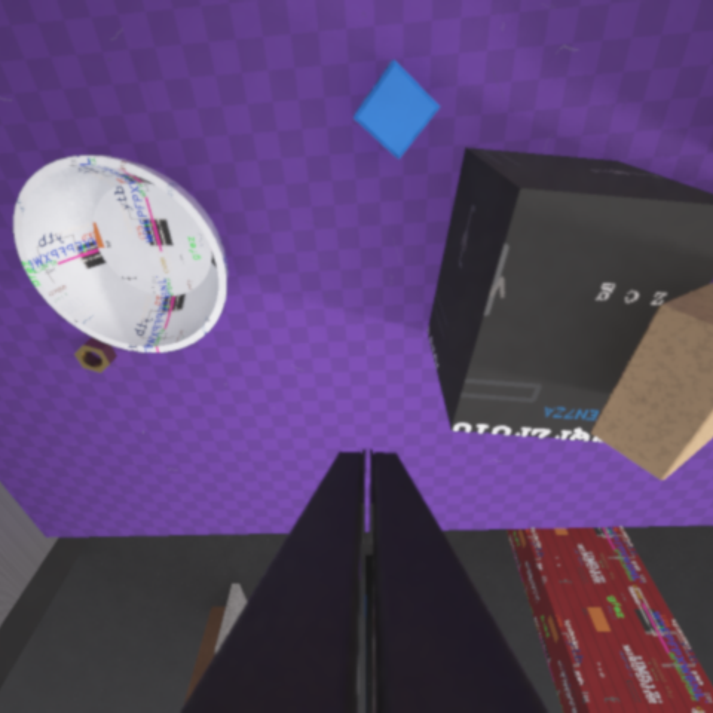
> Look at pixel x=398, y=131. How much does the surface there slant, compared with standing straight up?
About 90°.
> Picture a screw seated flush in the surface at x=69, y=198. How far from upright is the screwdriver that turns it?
About 65°.
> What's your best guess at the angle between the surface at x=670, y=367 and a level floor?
About 55°.
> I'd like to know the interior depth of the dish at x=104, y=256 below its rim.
About 29 mm.
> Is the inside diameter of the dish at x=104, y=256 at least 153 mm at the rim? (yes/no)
No.
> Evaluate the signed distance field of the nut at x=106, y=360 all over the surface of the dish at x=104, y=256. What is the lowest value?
About 33 mm.
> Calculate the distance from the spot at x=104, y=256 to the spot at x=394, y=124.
About 145 mm.
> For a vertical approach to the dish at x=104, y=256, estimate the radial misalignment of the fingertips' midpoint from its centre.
About 101 mm.
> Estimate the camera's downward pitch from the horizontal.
About 56°.
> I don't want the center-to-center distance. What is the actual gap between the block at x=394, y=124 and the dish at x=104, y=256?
About 66 mm.
